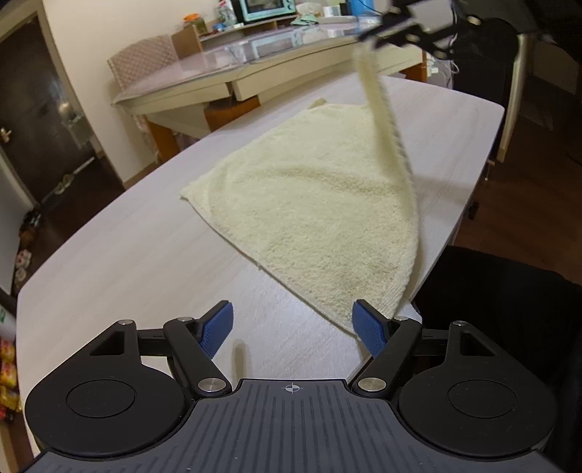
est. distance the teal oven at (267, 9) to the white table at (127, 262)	197.9 centimeters
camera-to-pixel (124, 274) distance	23.4 centimeters
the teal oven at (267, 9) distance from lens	137.6 centimeters
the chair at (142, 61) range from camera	120.2 centimeters
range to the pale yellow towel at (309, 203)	24.5 centimeters
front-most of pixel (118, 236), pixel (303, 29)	Pixel (118, 236)
